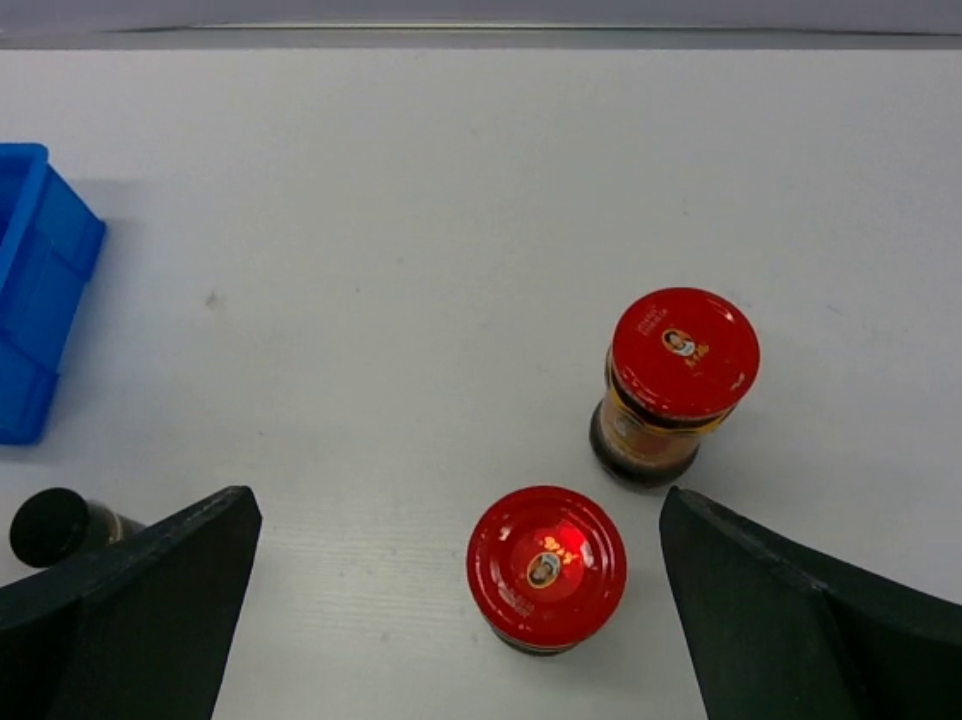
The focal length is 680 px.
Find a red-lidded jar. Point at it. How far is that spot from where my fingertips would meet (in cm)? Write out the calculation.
Where the fingertips would meet: pixel (454, 502), depth ≈ 14.9 cm
Red-lidded jar: pixel (546, 548), depth ≈ 27.7 cm
Forward = object depth - fingertip depth = 27.7 - 14.9 = 12.8 cm
Right of the fingertips ≈ 3.8 cm
Down from the fingertips ≈ 3.7 cm
Distance = √(forward² + right² + down²) = √(12.8² + 3.8² + 3.7²) = 13.9 cm
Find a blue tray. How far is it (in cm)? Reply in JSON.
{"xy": [9, 252], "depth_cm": 42.6}
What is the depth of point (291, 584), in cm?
41.2
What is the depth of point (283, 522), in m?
0.427
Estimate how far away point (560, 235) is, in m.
0.489
